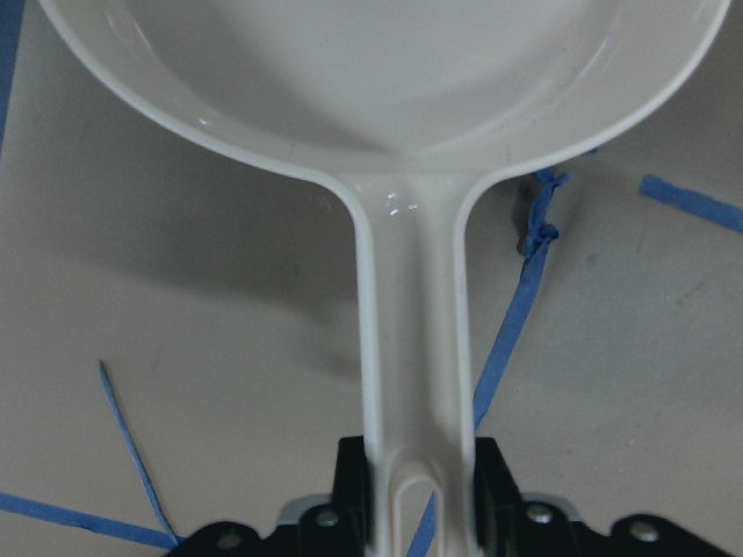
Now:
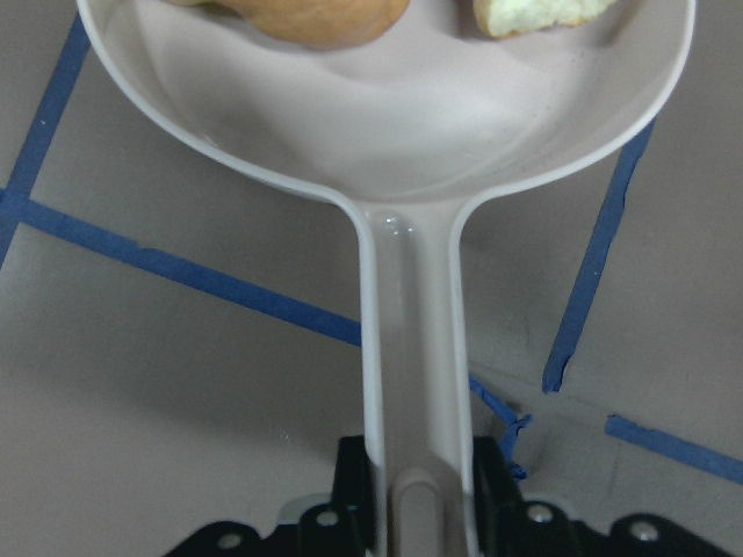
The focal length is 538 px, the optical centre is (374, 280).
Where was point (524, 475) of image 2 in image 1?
[556, 234]
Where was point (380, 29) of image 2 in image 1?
out of view
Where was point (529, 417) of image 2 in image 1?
[566, 175]
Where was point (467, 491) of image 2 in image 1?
moved
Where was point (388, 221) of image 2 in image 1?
moved
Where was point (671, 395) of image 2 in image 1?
[709, 154]
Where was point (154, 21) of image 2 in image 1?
out of view
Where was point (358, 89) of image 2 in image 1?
out of view
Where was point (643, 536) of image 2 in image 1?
on the gripper
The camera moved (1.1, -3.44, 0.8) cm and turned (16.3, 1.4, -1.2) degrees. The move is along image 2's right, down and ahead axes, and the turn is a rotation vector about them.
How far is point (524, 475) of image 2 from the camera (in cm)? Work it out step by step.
In image 1: (556, 234)
Lens distortion: small
Without the rotation = (556, 234) rotated by (-16.3, -1.4, 1.2) degrees = (544, 392)
Shift in y = 392 - 475 = -83 px
Pixels from centre = 392 - 280 = 112 px
Depth = (focal length * move down - pixels from centre * move ahead) / shift = (538 * (-3.44) - 112 * 0.8) / (-83) = (-1850.72 - 89.6) / (-83) = -1940.32 / (-83) = 23.4 cm
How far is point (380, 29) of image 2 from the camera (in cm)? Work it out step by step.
In image 1: out of view, so can't triangulate
Estimated depth: about 21.7 cm
